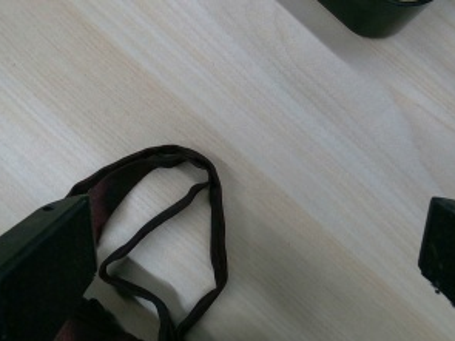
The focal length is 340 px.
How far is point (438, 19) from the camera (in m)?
0.16
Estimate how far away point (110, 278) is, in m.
0.15
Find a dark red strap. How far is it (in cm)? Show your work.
Position in the image: (108, 185)
Edges: (99, 276), (224, 227)
Span in pixels = sqrt((224 - 99)^2 + (276 - 227)^2) = 134 px
Real span ≈ 6.2 cm
Depth = focal length * real span / span in pixels = 340 * 6.2 / 134 = 15.7 cm
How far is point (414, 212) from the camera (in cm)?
15.4
